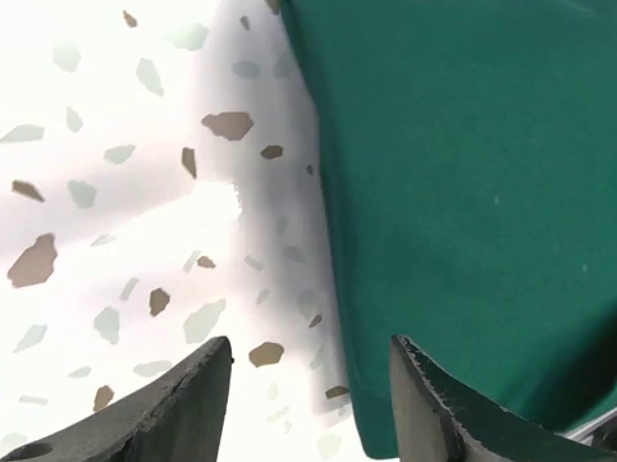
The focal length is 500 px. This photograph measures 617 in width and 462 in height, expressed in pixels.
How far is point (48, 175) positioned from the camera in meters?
0.180

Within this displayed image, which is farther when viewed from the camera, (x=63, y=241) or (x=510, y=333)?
(x=510, y=333)

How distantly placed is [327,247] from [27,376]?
0.139 metres

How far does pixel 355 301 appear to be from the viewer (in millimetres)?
207

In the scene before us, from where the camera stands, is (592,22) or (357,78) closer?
(357,78)

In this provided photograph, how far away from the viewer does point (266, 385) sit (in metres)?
0.256

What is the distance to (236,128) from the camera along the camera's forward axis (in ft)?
0.682

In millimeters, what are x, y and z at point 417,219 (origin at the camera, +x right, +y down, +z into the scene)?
(45, -5, 203)

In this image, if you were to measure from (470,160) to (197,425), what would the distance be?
0.502 ft

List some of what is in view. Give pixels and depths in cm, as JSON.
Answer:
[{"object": "white speckled stone-pattern table", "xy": [88, 179], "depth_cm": 18.7}, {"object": "dark green matte fabric drape", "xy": [497, 167], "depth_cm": 21.2}]

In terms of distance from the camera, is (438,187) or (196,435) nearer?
(196,435)

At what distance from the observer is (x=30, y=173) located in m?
0.177

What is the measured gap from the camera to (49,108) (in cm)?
17.5

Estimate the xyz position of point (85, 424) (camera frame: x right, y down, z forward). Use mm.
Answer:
(-39, 34, 86)

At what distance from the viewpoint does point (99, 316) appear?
20.3 centimetres

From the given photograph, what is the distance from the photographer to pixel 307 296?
0.826 ft

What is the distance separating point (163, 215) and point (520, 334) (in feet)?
0.578

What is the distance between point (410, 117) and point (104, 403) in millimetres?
175
